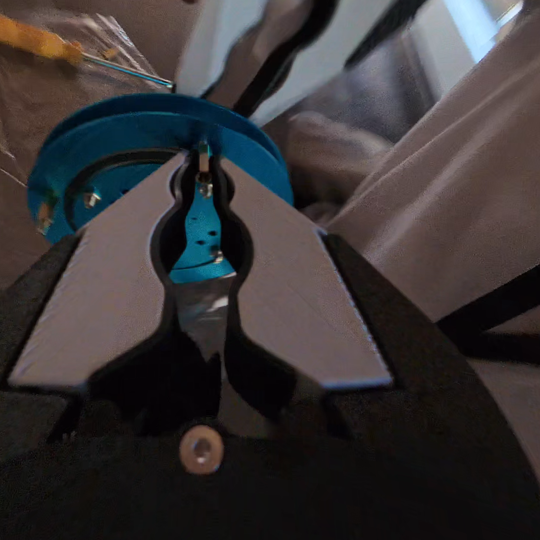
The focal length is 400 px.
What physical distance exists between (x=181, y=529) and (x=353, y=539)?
0.063 ft

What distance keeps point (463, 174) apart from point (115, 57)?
27.0 centimetres

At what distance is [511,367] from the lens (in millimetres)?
238

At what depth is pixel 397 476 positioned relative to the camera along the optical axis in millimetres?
58

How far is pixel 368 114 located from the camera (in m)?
1.897

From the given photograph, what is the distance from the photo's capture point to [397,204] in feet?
1.045

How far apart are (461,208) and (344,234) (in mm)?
113

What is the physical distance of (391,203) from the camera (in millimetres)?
323

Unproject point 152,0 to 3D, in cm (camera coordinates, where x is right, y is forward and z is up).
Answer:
(-11.5, 33.8, 27.0)

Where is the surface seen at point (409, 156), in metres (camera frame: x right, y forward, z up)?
(0.111, 0.331, 0.097)

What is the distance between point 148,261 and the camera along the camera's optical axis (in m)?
0.084

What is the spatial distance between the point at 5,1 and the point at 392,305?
358 mm

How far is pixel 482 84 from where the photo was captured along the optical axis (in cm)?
28.6

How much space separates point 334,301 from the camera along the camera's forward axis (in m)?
0.083

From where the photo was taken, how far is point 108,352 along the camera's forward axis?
0.223 feet

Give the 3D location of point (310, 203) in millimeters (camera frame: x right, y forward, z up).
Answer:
(48, 499, 90)
